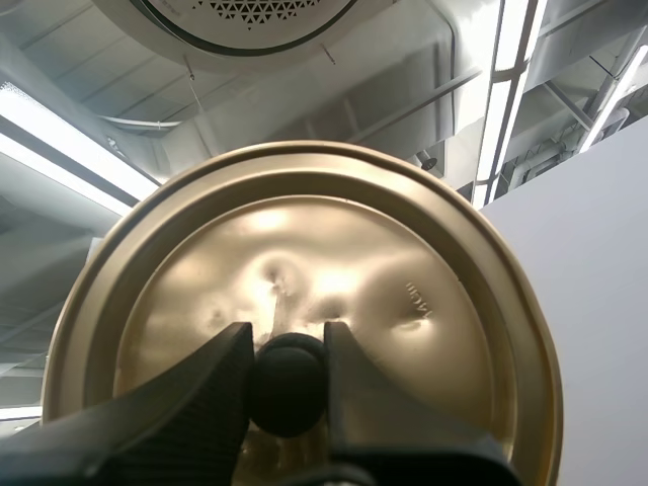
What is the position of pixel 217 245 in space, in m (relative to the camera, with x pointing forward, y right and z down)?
(0.146, -0.042, 0.002)

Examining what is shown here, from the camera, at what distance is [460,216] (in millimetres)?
139

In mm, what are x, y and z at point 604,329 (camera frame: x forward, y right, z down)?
(370, 261, 85)

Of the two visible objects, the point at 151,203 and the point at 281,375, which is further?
the point at 151,203

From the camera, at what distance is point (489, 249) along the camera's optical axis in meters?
0.136

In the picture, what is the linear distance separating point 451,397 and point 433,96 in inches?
73.12

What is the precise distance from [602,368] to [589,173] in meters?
0.215

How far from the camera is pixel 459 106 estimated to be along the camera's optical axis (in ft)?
6.210

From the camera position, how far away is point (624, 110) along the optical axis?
2.237 meters

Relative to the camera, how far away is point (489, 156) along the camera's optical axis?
1724mm

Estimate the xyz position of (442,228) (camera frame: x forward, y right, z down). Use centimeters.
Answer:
(13.8, 3.9, -0.4)

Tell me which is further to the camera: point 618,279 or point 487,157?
point 487,157

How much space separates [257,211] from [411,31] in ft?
5.190

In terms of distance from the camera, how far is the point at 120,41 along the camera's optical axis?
118.0 cm

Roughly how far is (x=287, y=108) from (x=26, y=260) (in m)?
1.332

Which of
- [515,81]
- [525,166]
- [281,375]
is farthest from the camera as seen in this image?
[525,166]

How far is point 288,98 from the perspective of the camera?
60.97 inches

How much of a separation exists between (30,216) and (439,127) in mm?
1849

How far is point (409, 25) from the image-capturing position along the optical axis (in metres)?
1.459

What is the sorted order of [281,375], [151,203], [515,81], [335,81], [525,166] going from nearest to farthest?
[281,375] < [151,203] < [515,81] < [335,81] < [525,166]

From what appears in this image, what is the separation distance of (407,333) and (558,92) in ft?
8.826

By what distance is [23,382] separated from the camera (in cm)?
238.3

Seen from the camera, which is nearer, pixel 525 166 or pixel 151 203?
pixel 151 203
